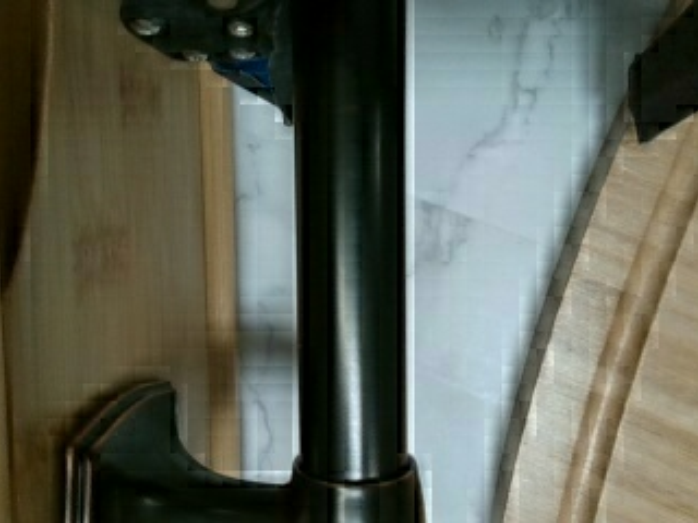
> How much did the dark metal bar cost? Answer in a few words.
Can't tell from the photo
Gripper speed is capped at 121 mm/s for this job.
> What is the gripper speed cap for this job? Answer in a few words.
121 mm/s
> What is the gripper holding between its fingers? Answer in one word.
Nothing
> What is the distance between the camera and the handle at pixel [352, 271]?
12.3 centimetres
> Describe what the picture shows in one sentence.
A dark, shiny metal bar runs vertically in front of a white marble-patterned surface, with light brown wood on the left and a curved, grooved wooden piece on the right.
